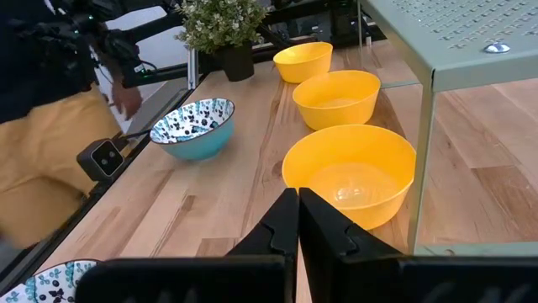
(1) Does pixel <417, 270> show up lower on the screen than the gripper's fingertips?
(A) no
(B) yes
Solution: B
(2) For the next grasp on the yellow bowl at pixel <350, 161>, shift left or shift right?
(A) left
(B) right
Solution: B
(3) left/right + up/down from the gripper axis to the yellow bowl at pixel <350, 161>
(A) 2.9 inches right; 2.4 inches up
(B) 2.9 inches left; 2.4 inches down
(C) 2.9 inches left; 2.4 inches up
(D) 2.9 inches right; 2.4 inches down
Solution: D
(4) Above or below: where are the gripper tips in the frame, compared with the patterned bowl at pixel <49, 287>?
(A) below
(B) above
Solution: B
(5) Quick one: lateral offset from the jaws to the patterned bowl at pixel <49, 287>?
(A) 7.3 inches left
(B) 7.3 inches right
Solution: A
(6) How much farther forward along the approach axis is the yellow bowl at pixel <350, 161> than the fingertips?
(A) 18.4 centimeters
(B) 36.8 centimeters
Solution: A
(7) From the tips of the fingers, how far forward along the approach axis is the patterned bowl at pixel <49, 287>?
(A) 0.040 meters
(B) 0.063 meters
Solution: B
